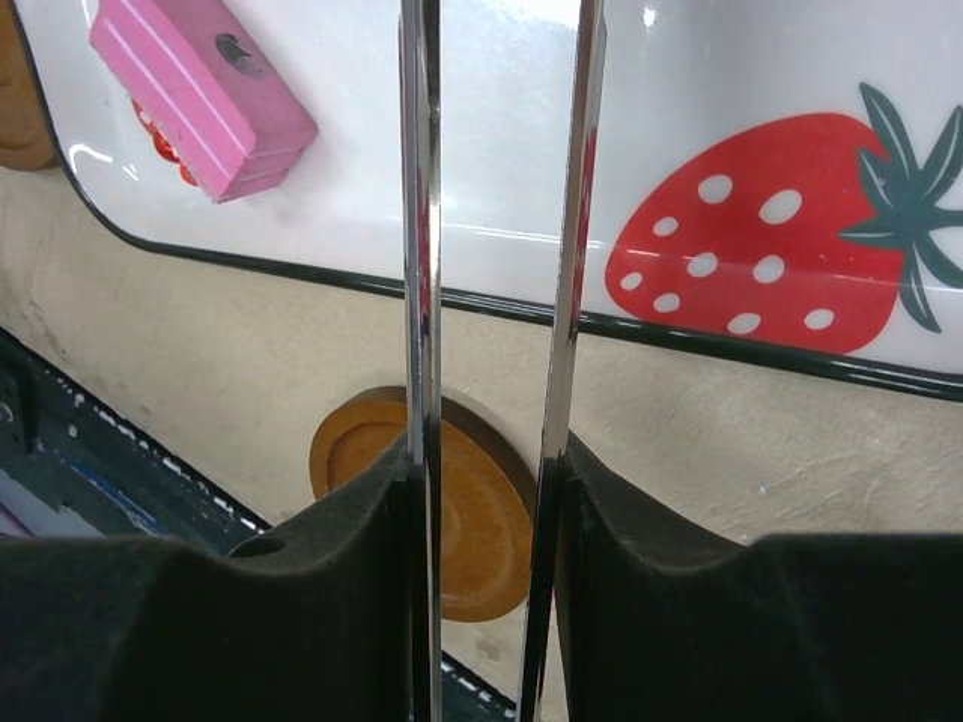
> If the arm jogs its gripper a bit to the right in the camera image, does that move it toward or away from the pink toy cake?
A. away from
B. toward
A. away from
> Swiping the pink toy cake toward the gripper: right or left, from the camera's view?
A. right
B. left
A. right
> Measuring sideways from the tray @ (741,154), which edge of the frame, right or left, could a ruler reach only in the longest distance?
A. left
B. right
A. left
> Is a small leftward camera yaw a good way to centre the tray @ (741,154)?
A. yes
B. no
B. no
